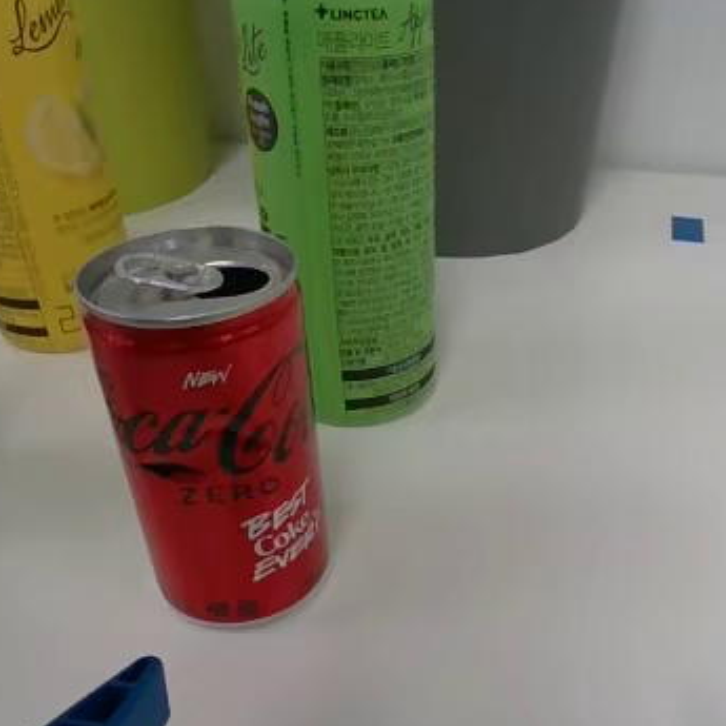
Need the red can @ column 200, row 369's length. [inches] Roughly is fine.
4 inches
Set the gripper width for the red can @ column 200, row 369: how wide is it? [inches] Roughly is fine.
2 inches
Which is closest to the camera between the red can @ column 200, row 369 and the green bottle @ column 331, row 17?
the red can
